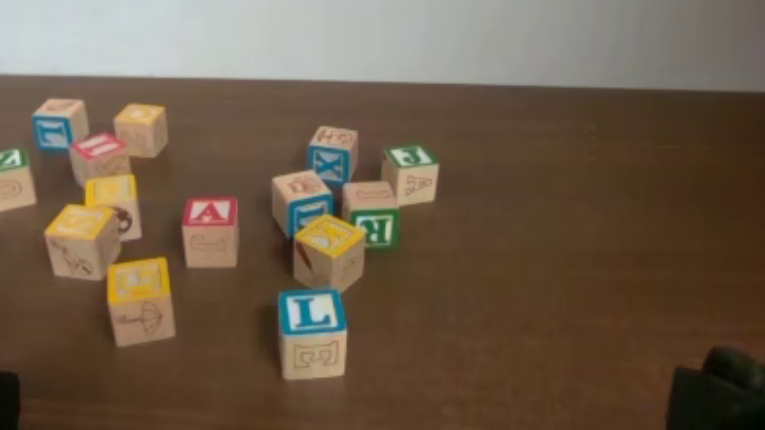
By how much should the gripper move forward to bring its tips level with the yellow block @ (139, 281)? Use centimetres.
19.4 cm or so.
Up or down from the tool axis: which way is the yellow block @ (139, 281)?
The gripper should go down.
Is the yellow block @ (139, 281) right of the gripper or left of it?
I'm going with left.
